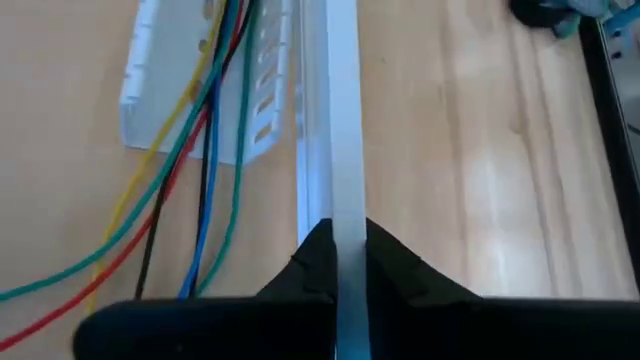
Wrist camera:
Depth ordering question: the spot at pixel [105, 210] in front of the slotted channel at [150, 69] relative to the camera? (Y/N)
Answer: Y
